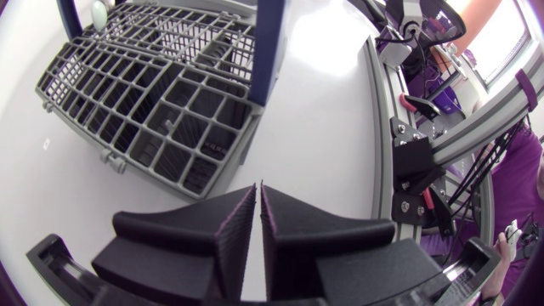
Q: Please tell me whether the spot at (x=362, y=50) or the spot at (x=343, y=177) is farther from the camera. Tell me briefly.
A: The spot at (x=362, y=50) is farther.
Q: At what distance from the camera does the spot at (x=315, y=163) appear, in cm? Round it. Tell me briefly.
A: I'd say 24 centimetres.
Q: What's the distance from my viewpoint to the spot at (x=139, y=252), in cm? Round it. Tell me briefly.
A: Approximately 4 centimetres.
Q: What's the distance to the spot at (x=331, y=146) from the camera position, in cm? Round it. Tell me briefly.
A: The camera is 25 centimetres from the spot at (x=331, y=146).
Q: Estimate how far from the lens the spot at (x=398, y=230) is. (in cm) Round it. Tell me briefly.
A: About 18 centimetres.
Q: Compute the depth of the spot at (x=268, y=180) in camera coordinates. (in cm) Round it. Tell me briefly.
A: Looks like 22 centimetres.
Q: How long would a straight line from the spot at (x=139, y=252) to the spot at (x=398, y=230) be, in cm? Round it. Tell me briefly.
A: Close to 26 centimetres.
